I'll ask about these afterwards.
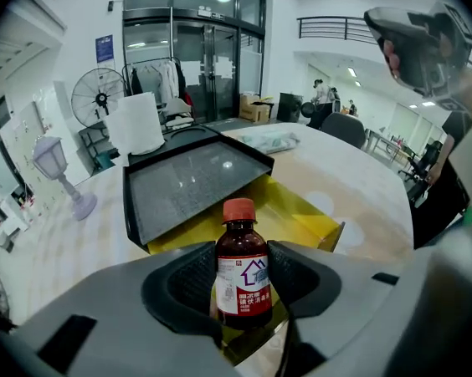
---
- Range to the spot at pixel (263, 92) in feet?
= 11.3
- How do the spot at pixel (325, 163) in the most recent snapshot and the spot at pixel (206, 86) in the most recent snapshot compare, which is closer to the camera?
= spot at pixel (325, 163) in the most recent snapshot
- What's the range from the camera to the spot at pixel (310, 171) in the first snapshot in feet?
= 1.1
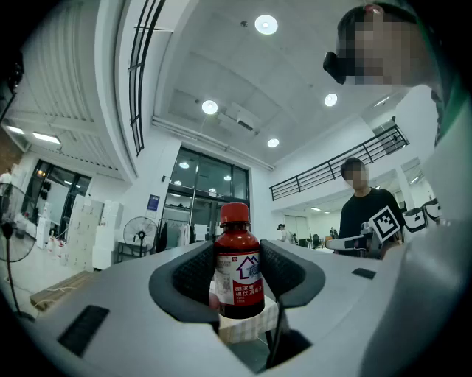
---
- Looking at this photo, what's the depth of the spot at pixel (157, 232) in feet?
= 8.9
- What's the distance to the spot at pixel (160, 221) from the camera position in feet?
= 9.5
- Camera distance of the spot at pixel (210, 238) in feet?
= 12.9
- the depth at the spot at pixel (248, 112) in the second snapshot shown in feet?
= 12.9
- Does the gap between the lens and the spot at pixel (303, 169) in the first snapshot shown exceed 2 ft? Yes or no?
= no
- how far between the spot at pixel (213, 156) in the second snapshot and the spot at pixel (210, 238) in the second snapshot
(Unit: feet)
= 11.9
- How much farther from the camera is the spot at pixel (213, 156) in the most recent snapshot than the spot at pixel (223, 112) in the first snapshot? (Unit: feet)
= 6.2
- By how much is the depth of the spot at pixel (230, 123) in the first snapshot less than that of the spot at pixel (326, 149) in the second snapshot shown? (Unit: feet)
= 3.5
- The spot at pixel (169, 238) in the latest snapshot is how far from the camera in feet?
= 10.1
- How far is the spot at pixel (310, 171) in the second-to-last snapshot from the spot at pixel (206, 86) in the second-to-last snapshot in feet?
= 11.6
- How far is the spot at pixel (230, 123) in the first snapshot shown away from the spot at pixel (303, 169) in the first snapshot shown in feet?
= 11.1
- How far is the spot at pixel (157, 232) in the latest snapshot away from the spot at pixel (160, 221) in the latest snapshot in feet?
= 1.1
